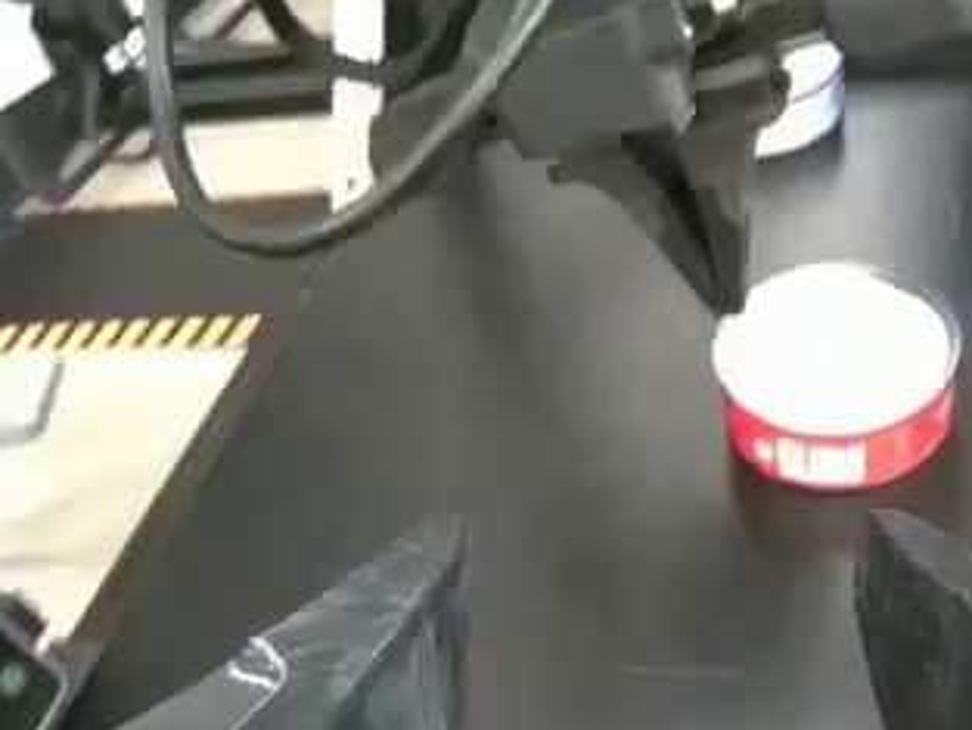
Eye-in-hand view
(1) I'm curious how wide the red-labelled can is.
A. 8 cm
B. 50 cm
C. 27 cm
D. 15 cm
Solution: A
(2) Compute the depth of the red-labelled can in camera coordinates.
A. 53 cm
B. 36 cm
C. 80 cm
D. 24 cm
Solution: B
